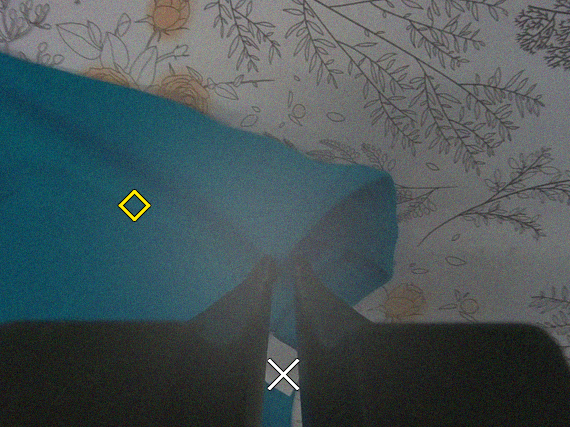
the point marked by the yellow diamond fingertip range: 3.3 inches.
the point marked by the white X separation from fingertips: 3.1 inches.
